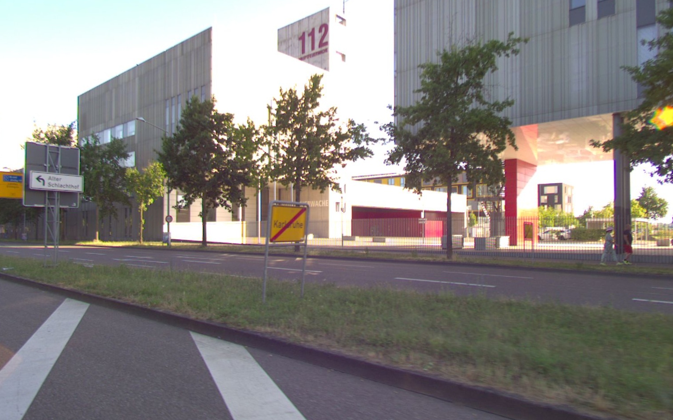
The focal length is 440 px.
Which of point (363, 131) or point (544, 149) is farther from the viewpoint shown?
point (544, 149)

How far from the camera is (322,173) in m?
28.5

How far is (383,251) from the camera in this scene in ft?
101

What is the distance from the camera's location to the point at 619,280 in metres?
13.6

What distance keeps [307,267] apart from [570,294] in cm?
1001

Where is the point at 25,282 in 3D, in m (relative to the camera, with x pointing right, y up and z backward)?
(-7.91, -1.80, -11.11)

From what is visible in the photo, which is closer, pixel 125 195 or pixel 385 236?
pixel 385 236

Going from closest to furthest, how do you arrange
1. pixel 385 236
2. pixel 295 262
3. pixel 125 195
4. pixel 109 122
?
pixel 295 262
pixel 385 236
pixel 125 195
pixel 109 122

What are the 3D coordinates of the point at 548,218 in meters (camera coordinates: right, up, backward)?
(11.33, -0.45, -23.95)

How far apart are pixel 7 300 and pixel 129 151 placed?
52.4 meters

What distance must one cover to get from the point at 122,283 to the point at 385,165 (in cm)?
1592

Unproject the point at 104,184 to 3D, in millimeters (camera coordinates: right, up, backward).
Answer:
(-23072, 2423, -43703)

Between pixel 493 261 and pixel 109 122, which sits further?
pixel 109 122

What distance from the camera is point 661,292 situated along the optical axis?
10.7 m

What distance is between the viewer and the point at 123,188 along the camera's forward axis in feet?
159

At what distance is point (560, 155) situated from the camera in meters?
35.1

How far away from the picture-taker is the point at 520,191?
37.2m

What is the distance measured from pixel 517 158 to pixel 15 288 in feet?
114

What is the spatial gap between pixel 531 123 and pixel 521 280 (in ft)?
47.2

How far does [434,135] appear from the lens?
19737 millimetres

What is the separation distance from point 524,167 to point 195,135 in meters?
26.9

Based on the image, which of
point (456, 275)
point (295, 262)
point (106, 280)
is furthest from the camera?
point (295, 262)

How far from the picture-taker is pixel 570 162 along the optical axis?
38756 mm
